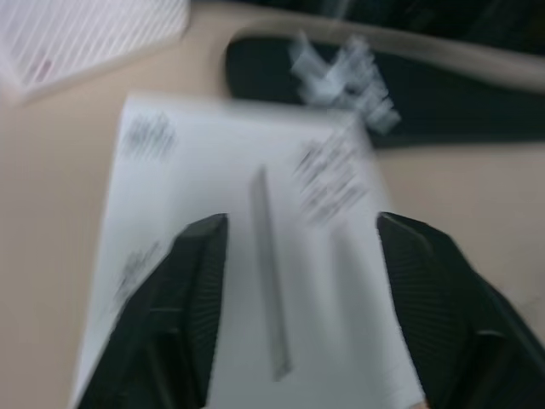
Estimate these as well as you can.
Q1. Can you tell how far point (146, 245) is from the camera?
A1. Point (146, 245) sits about 12.3 centimetres away.

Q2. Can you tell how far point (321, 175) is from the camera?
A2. Point (321, 175) sits about 16.0 centimetres away.

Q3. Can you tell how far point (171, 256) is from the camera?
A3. Point (171, 256) sits about 7.4 centimetres away.

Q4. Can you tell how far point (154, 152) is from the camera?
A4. Point (154, 152) sits about 15.2 centimetres away.

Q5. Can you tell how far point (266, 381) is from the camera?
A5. Point (266, 381) sits about 10.9 centimetres away.

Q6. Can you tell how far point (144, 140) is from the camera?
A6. Point (144, 140) sits about 16.0 centimetres away.

